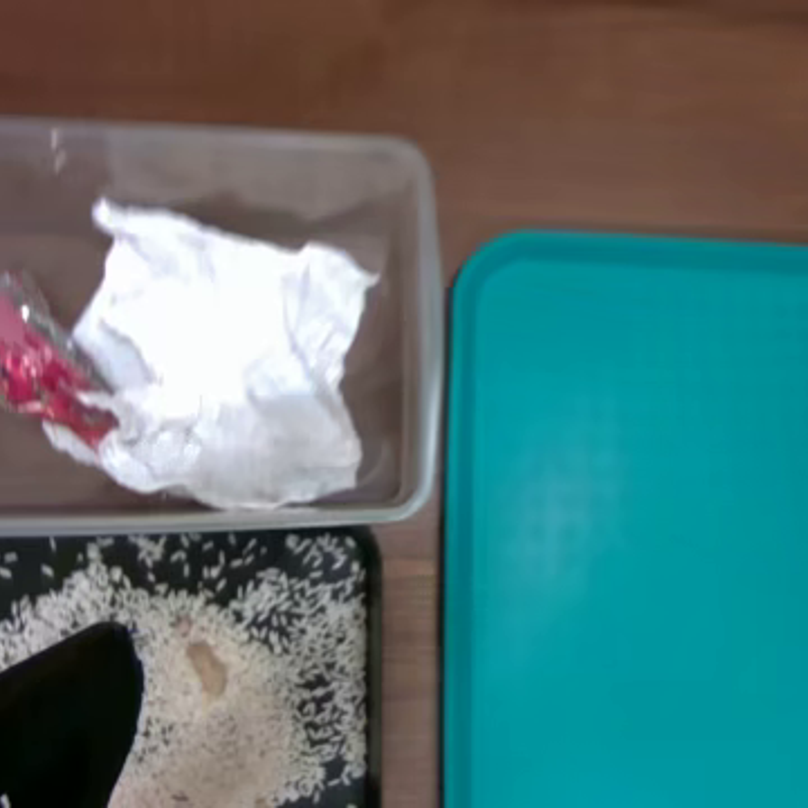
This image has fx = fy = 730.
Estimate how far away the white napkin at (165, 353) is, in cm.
40.4
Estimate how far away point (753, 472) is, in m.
0.454
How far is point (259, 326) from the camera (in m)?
0.415
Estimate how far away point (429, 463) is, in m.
0.337
